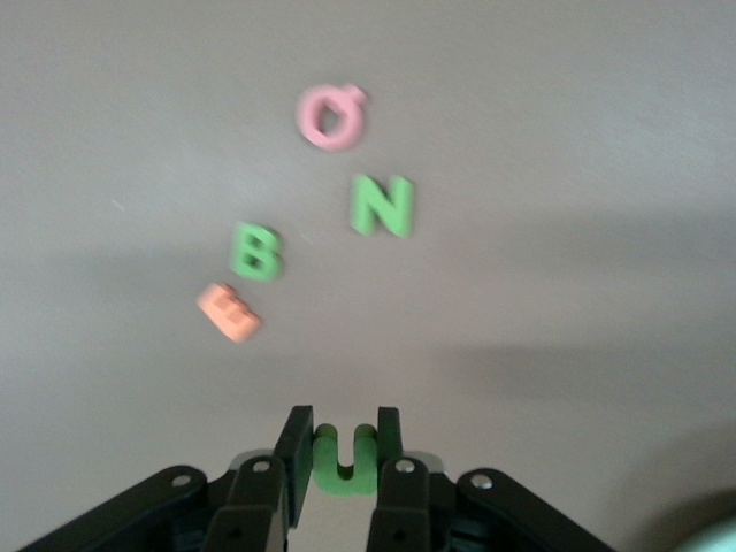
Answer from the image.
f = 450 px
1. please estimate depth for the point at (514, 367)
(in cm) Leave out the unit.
26.0
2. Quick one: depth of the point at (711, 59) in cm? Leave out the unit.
21.9
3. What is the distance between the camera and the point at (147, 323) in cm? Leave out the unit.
29.2
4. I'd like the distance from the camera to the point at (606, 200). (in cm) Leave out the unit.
23.7
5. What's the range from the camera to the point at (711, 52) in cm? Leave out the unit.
21.8
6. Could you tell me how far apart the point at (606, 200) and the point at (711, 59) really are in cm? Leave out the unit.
8.1
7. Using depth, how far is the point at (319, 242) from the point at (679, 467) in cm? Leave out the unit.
24.6
